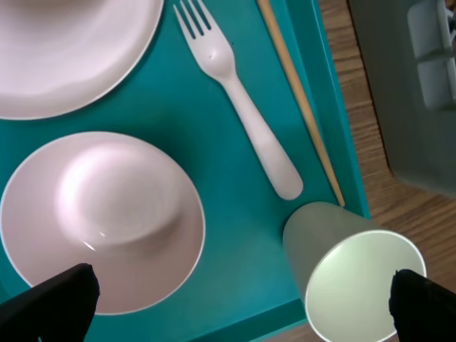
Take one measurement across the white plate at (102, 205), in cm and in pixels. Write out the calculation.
Physical size ≈ 12.0 cm
Edge pixels: (10, 181), (198, 259)
Size in pixels = √((198 - 10)² + (259 - 181)²) = 204 px
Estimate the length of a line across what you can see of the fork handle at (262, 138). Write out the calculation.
Physical size ≈ 10.3 cm
Edge pixels: (228, 79), (295, 197)
Size in pixels = √((295 - 228)² + (197 - 79)²) = 136 px
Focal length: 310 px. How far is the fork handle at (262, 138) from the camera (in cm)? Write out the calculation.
Depth = focal length · physical size / size in pixels = 310 · 10.3 / 136 = 23.5 cm
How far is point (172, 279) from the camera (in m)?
0.206
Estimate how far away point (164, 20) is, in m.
0.207
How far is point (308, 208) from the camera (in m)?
0.241
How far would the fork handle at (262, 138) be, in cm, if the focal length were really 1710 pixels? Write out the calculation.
Depth = focal length · physical size / size in pixels = 1710 · 10.3 / 136 = 129.5 cm
